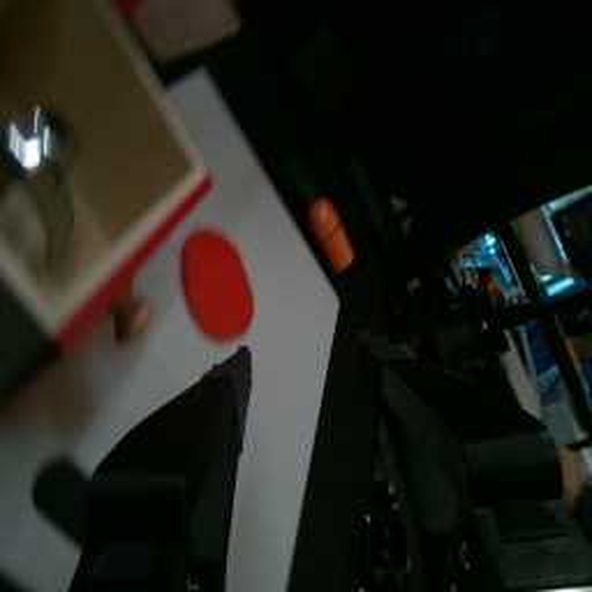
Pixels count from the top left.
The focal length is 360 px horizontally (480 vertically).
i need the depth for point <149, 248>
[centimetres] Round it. 17 cm.
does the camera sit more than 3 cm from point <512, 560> Yes.
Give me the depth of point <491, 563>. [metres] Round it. 0.06 m.
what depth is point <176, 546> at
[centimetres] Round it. 7 cm.
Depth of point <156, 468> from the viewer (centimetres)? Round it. 7 cm.
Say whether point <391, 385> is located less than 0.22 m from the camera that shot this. Yes.
